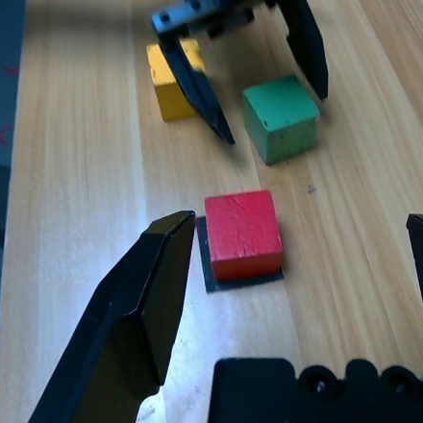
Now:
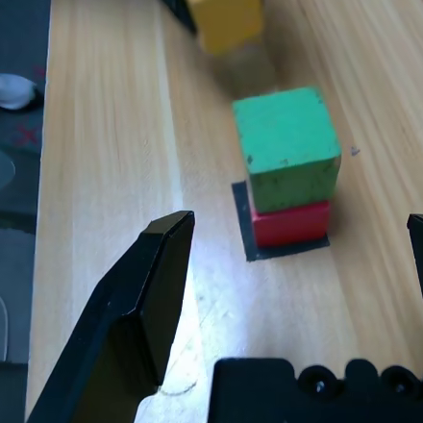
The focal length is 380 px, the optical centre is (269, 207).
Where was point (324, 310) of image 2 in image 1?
[276, 339]
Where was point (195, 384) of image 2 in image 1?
[154, 410]
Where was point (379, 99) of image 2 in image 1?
[336, 139]
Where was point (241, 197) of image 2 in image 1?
[203, 231]
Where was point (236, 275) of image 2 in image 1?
[196, 306]
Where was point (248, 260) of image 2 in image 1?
[207, 292]
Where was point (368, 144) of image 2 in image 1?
[324, 183]
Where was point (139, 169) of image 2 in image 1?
[107, 200]
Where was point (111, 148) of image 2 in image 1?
[80, 178]
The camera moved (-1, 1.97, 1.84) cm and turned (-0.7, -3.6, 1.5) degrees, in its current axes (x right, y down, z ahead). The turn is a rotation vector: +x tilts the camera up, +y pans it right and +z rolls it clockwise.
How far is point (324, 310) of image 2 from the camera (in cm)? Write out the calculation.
In image 1: (276, 339)
Lens distortion: small
Corrected for the turn = (276, 339) rotated by (0.7, 3.6, -1.5) degrees = (303, 334)
Parallax in y = 334 − 310 = 24 px
Pixels from centre = 334 − 207 = 127 px
Depth = (focal length × move down − pixels from centre × move ahead) ÷ parallax = (380 × 1.97 − 127 × 1.84) ÷ 24 = (748.6 − 233.68) ÷ 24 = 514.92 ÷ 24 = 21.5 cm
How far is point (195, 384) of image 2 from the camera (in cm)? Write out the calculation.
In image 1: (154, 410)
Lens distortion: small
Corrected for the turn = (154, 410) rotated by (0.7, 3.6, -1.5) degrees = (185, 403)
Parallax in y = 403 − 384 = 19 px
Pixels from centre = 403 − 207 = 196 px
Depth = (focal length × move down − pixels from centre × move ahead) ÷ parallax = (380 × 1.97 − 196 × 1.84) ÷ 19 = (748.6 − 360.64) ÷ 19 = 387.96 ÷ 19 = 20.4 cm
